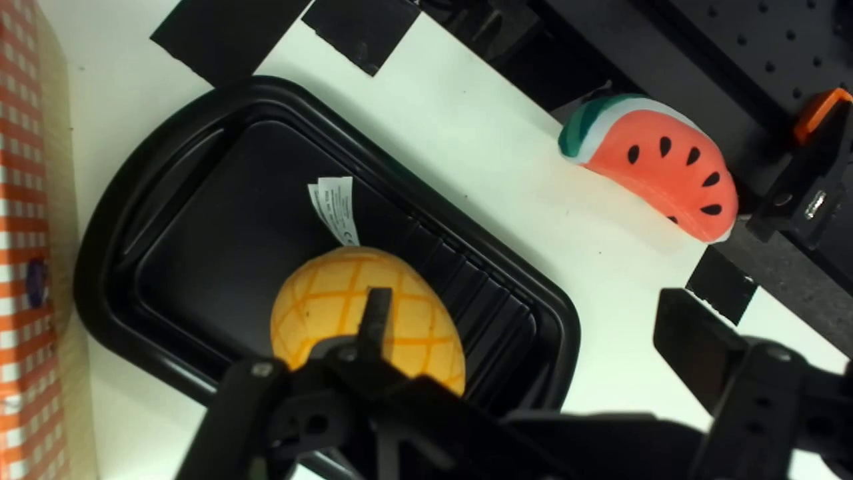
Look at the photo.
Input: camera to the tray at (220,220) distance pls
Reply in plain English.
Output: The tray at (220,220) has a depth from the camera of 26 cm.
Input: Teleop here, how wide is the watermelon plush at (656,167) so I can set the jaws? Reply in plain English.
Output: Width-wise, the watermelon plush at (656,167) comes in at 5 cm.
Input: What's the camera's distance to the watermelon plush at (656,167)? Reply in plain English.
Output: The depth of the watermelon plush at (656,167) is 27 cm.
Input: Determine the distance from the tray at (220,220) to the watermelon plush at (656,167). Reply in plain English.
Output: The tray at (220,220) and the watermelon plush at (656,167) are 24 cm apart.
